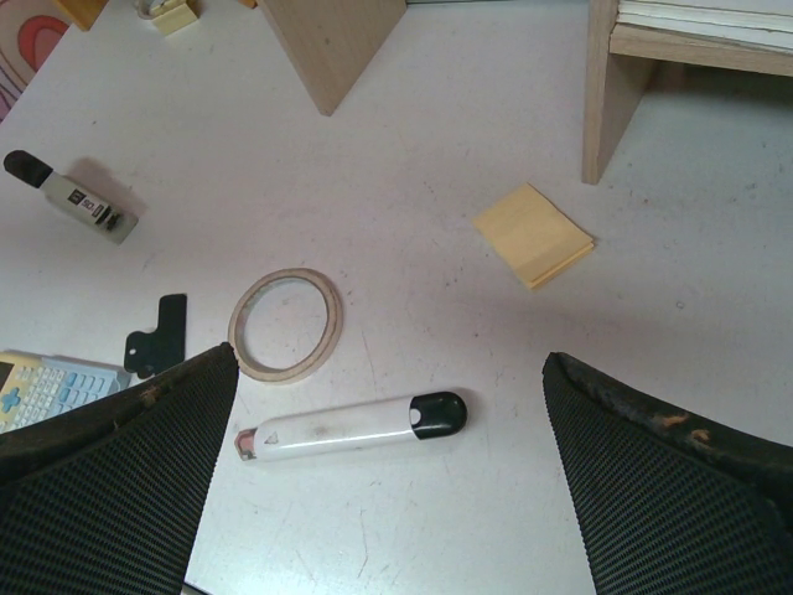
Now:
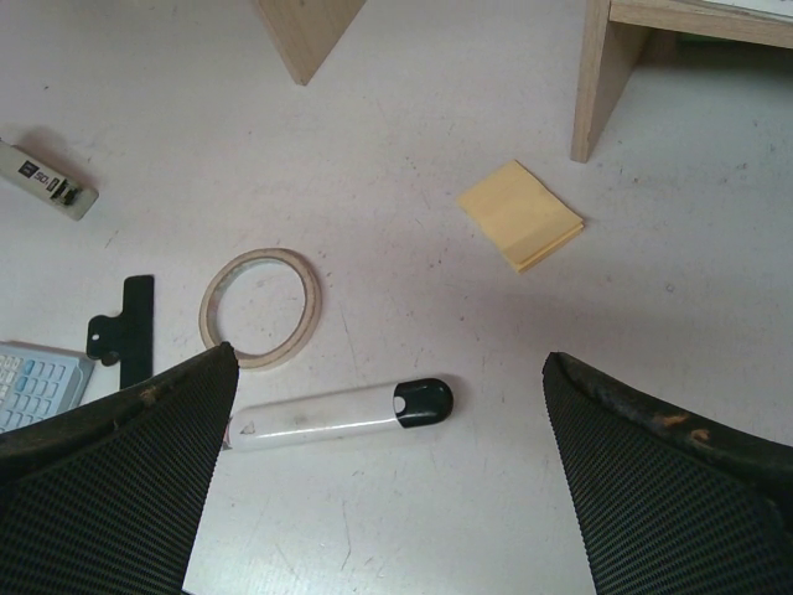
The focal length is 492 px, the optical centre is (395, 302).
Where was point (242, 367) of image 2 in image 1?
[267, 380]
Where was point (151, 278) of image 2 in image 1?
[184, 296]
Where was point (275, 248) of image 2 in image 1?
[300, 268]
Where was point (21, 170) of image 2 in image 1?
[70, 198]
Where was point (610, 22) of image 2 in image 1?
[610, 55]
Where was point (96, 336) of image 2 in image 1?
[132, 351]
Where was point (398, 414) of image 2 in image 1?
[413, 426]
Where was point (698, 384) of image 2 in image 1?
[708, 399]
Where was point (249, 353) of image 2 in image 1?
[274, 368]
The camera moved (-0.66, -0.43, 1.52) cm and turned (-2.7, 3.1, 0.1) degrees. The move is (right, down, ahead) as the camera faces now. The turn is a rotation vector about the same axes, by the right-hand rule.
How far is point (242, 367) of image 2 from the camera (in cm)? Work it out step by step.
Match in image 1: (267, 380)
Lens distortion: small
Corrected for the turn = (267, 380) rotated by (2.7, -3.1, -0.1) degrees = (239, 358)
Disparity in y = 358 − 367 = -9 px, too small to triangulate
Estimated depth ≈ 34.3 cm
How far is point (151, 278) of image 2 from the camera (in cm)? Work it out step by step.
Match in image 1: (184, 296)
Lens distortion: small
Corrected for the turn = (184, 296) rotated by (2.7, -3.1, -0.1) degrees = (151, 273)
Disparity in y = 273 − 278 = -5 px, too small to triangulate
Estimated depth ≈ 39.7 cm
